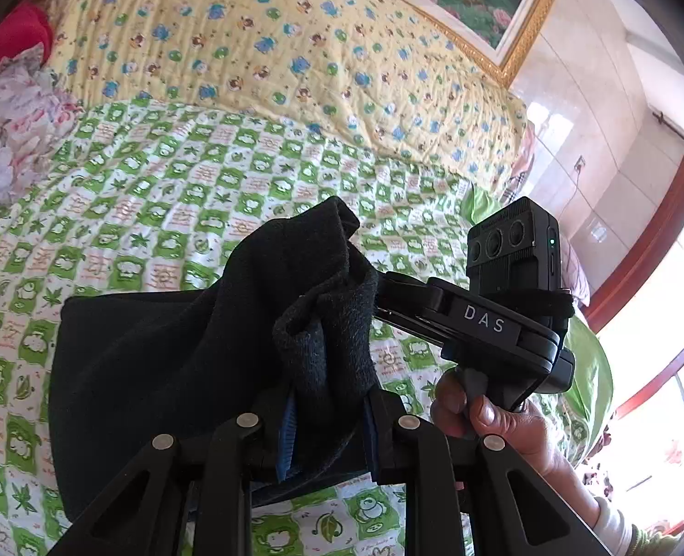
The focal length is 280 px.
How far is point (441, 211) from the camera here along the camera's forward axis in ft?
2.010

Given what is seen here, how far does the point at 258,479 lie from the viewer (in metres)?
0.061

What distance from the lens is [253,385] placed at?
11.0cm

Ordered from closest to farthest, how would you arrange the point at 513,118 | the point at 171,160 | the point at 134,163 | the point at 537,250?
the point at 537,250
the point at 134,163
the point at 171,160
the point at 513,118

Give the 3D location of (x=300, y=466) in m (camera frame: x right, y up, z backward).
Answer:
(-0.017, -0.080, -0.101)

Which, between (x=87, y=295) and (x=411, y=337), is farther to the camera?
(x=411, y=337)

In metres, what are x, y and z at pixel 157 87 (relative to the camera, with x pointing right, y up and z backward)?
(-0.333, 0.362, -0.351)

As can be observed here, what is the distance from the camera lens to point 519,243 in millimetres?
149

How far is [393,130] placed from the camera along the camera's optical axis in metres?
0.576

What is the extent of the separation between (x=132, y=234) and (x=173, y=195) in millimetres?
85

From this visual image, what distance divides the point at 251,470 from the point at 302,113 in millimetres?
576

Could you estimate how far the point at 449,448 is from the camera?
6.3cm

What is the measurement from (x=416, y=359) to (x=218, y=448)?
0.282 m

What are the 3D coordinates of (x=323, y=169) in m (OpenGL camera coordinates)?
(-0.031, 0.194, -0.482)

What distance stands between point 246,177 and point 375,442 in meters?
0.407

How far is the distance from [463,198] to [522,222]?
0.570 m

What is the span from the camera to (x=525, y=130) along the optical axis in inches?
27.50

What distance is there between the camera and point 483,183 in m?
0.748

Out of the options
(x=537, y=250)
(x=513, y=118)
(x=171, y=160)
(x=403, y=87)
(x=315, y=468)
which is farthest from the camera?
(x=513, y=118)

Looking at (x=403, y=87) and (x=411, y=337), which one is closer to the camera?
(x=411, y=337)

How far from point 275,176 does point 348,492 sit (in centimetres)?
42.2

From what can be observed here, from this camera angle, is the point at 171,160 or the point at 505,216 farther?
the point at 171,160

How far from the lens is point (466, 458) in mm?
64
